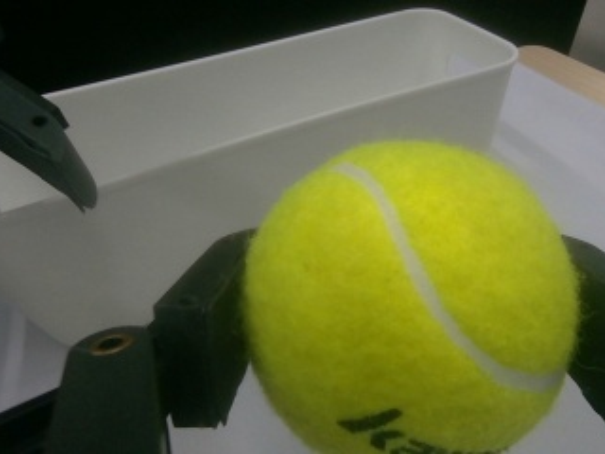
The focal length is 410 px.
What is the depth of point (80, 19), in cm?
83.1
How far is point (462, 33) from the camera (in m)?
0.252
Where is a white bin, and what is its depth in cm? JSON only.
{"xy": [197, 135], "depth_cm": 24.8}
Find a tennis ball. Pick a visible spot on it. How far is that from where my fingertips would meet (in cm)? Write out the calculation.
Where the fingertips would meet: pixel (393, 250), depth: about 11.2 cm
Tennis ball: pixel (413, 286), depth: about 5.0 cm
Ahead = object depth - fingertip depth = 5.0 - 11.2 = -6.2 cm
Right of the fingertips: about -0.2 cm
Down from the fingertips: about 0.1 cm
Straight-line distance = sqrt(ahead^2 + right^2 + down^2) = sqrt((-6.2)^2 + (-0.2)^2 + 0.1^2) = 6.2 cm
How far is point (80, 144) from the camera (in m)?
0.222
